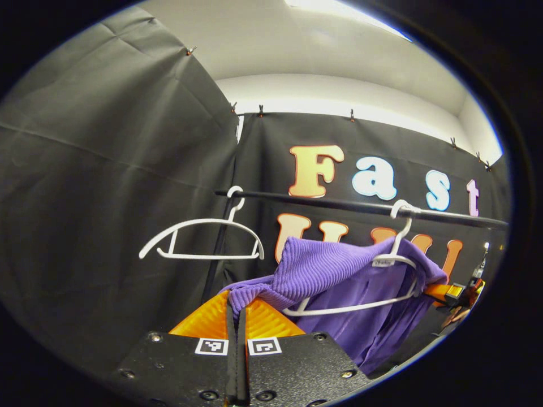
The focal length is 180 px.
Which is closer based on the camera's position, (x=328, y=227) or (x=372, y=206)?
(x=372, y=206)

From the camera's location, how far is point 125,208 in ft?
1.148

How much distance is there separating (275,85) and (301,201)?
1.864 m

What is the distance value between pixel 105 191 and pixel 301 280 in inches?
17.45

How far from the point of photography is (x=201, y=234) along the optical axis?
700 mm

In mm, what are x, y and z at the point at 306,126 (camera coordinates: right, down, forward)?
(216, -487, 923)

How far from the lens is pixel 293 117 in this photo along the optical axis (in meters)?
0.965

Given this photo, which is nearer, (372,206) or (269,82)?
(372,206)

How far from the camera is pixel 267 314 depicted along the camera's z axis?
10.2 cm

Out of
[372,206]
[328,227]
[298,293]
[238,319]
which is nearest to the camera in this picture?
[238,319]

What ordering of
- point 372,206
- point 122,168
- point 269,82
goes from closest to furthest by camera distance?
point 372,206
point 122,168
point 269,82

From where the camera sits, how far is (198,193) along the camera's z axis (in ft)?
2.222

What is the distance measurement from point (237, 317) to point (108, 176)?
435 millimetres

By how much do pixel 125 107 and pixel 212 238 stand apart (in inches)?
27.55

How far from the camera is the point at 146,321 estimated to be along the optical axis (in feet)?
1.271

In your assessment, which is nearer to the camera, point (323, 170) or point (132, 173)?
point (132, 173)

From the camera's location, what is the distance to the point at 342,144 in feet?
2.752

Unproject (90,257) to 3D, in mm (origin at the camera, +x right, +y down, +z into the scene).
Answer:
(-408, 146, 240)

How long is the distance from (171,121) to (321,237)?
0.755 meters

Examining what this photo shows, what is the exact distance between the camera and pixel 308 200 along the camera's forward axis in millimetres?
317

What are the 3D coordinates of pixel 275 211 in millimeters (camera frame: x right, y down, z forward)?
(21, 44, 852)

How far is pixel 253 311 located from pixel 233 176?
909 mm

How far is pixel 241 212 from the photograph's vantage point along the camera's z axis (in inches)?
34.05
